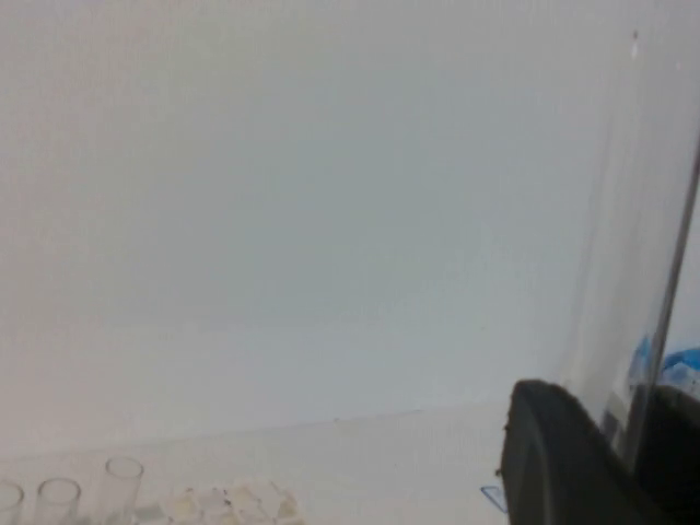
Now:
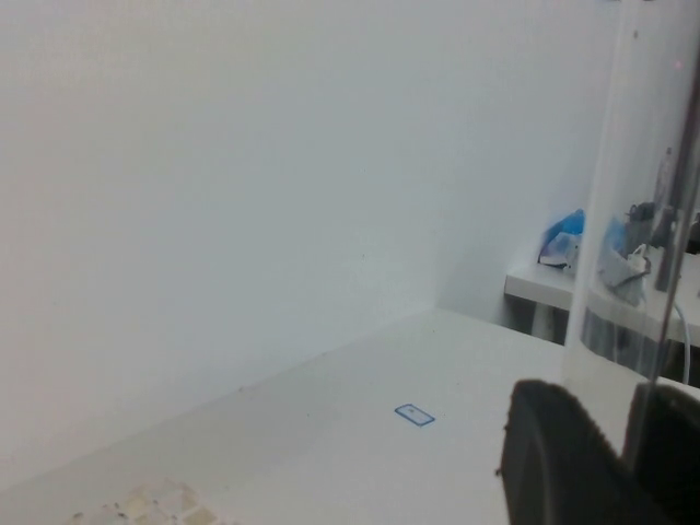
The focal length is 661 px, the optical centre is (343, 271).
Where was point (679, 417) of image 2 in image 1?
on the gripper
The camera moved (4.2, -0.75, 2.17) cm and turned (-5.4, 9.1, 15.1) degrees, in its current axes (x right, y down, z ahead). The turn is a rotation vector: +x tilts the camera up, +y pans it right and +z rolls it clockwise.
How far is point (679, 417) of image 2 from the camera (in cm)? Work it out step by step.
Match in image 1: it moves with the camera, so can't triangulate
Depth by eye ≈ 9.8 cm
